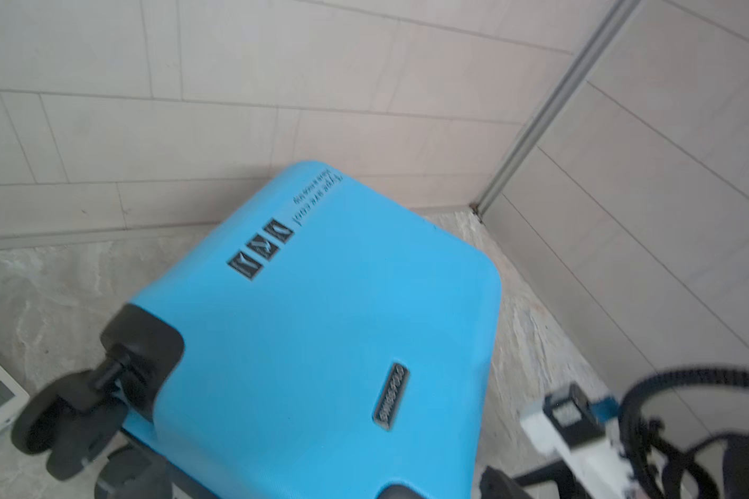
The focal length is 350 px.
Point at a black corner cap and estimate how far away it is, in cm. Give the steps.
Position in the image: (140, 340)
Edge pixels: (101, 342), (168, 375)
Apparent size = √((168 − 101)² + (375 − 342)²) = 75 px
Physical size ≈ 5.5 cm
Depth = focal length × physical size ÷ apparent size = 350 × 5.5 ÷ 75 = 25.7 cm
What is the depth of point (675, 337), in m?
0.612
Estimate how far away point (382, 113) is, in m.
0.615
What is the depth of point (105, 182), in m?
0.524
